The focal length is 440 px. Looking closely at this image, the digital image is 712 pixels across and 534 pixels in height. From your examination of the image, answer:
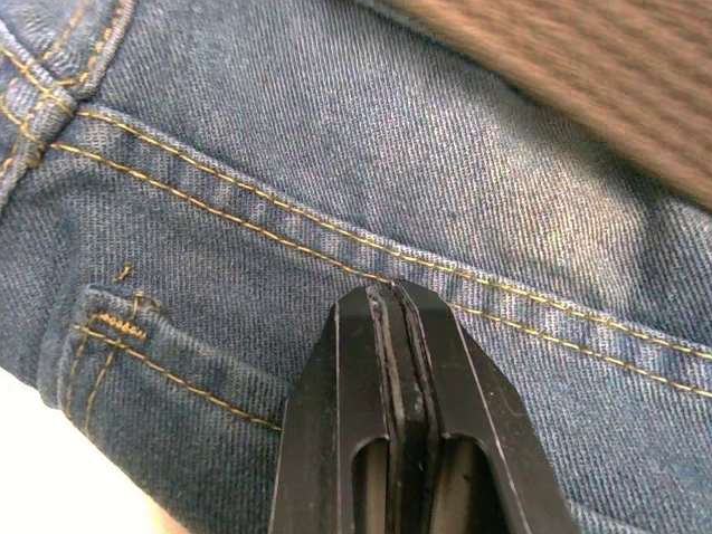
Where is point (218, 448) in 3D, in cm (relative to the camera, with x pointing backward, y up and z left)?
(-8.7, -3.6, 2.8)

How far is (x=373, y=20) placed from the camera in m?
0.106

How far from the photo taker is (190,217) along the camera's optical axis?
0.323 feet

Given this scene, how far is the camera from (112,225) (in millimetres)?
97

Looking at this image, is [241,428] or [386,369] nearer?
[386,369]

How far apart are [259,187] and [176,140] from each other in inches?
0.86

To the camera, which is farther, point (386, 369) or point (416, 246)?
point (416, 246)

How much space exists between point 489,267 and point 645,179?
0.143 ft

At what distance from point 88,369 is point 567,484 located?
103 millimetres

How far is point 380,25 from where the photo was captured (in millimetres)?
106

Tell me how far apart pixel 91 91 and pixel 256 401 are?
0.078 meters

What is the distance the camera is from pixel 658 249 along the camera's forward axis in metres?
0.099

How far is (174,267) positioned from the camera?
97 mm

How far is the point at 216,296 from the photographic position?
0.097 meters

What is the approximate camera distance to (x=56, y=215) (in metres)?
0.096

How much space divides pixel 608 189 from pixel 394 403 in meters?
0.080

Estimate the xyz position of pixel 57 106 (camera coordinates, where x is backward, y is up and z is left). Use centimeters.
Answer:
(-9.4, 3.5, 6.5)

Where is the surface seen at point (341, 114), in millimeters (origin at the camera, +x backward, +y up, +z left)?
(-104, 36, 4)

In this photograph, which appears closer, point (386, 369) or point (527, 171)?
point (386, 369)

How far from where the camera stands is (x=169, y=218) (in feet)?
0.323

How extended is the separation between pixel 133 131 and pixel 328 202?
47 mm
